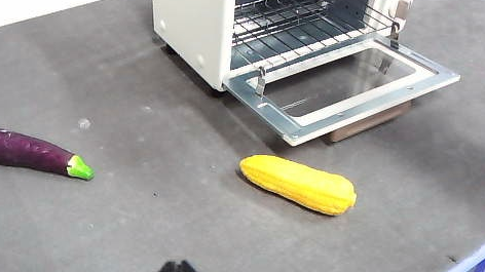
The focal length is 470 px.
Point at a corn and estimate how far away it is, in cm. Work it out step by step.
Pixel: (325, 192)
Edge pixels: (239, 163), (354, 202)
Size in the image = √((354 − 239)² + (202 − 163)²) = 121 px
Actual size ≈ 13.4 cm
Depth = focal length × actual size ÷ size in the image = 470 × 13.4 ÷ 121 = 52.0 cm
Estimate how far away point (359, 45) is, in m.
0.71
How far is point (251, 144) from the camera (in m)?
0.62
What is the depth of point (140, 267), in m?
0.48
